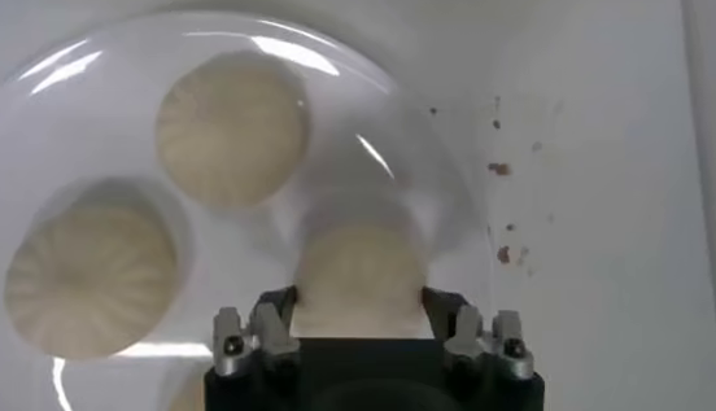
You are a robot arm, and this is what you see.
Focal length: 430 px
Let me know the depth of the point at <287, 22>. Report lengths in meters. 0.236 m
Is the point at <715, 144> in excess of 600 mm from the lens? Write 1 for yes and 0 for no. 0
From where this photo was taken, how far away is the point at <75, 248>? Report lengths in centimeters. 20.4 cm
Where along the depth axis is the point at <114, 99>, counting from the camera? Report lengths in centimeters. 23.1 cm
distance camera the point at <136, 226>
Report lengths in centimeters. 22.6 cm
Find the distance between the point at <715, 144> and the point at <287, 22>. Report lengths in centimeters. 29.9 cm
